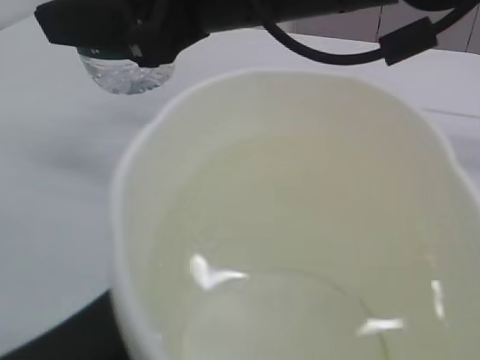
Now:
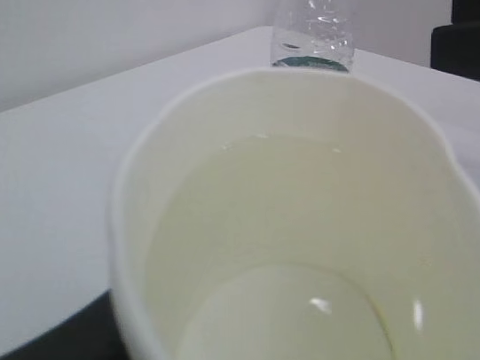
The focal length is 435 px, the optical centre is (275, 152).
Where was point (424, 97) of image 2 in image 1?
[224, 55]
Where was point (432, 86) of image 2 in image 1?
[232, 43]
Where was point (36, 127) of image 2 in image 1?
out of view
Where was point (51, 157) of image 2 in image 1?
out of view
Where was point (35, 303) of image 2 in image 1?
out of view
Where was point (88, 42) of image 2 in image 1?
out of view
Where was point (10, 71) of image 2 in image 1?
out of view
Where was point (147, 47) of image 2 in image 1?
out of view
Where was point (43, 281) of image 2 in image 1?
out of view
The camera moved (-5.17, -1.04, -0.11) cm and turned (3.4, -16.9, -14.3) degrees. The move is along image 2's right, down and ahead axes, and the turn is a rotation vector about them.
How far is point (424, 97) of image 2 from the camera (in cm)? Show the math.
Match in image 1: (224, 55)
Lens distortion: small
With the camera's turn undone = (224, 55) rotated by (-3.4, 16.9, 14.3) degrees = (375, 87)
Disparity in x = 375 - 424 = -49 px
Pixels from centre = 375 - 275 = 100 px
Depth = (focal length * move right - pixels from centre * move ahead) / disparity = (435 * (-5.17) - 100 * (-0.11)) / (-49) = (-2248.95 - (-11)) / (-49) = -2237.95 / (-49) = 45.7 cm
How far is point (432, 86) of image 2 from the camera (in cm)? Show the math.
Match in image 1: (232, 43)
Lens distortion: small
With the camera's turn undone = (232, 43) rotated by (-3.4, 16.9, 14.3) degrees = (386, 77)
Disparity in x = 386 - 432 = -46 px
Pixels from centre = 386 - 275 = 111 px
Depth = (focal length * move right - pixels from centre * move ahead) / disparity = (435 * (-5.17) - 111 * (-0.11)) / (-46) = (-2248.95 - (-12.21)) / (-46) = -2236.74 / (-46) = 48.6 cm
